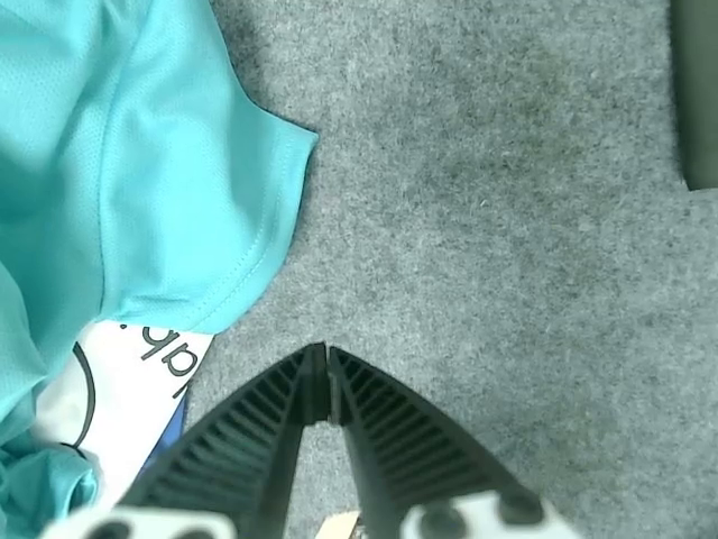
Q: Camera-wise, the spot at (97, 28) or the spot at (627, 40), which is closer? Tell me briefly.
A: The spot at (97, 28).
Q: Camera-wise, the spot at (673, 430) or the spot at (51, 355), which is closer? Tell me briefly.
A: The spot at (51, 355).
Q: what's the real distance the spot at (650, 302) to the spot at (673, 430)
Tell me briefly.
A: ~0.063m
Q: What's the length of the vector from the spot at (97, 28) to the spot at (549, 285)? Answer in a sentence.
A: That's roughly 0.205m.
